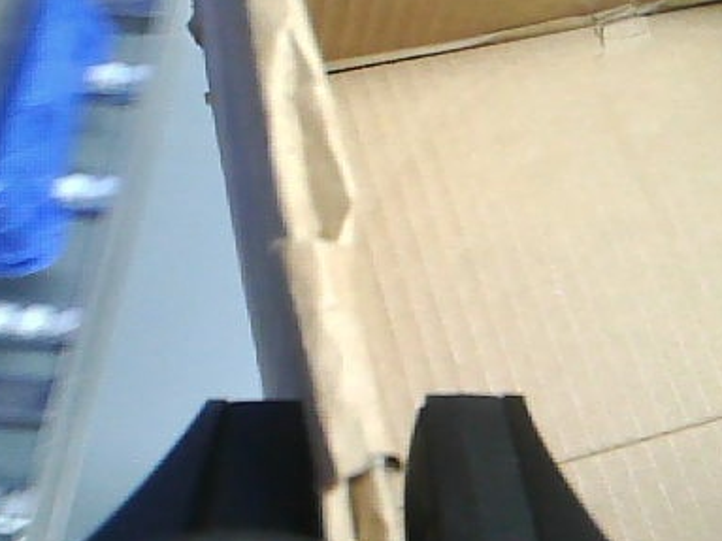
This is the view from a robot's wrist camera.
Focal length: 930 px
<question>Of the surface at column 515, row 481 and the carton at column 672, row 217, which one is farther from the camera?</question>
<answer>The carton at column 672, row 217.</answer>
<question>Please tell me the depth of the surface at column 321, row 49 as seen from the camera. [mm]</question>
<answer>Approx. 311 millimeters.</answer>
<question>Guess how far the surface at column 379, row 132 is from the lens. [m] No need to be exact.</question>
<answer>Approx. 0.32 meters.</answer>
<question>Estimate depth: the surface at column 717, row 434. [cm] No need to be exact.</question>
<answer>Approx. 30 centimeters.</answer>
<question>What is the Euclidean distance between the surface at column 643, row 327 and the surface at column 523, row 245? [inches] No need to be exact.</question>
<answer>Approx. 2 inches.</answer>
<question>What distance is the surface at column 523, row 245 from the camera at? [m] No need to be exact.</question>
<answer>Approx. 0.31 meters.</answer>
